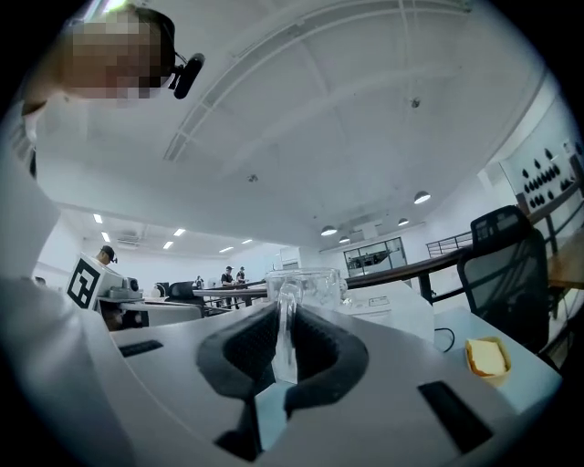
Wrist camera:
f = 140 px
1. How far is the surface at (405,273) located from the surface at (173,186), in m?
3.33
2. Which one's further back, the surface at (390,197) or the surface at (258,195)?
surface at (390,197)
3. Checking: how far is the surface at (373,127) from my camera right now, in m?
2.20
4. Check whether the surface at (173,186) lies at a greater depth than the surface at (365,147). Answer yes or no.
No
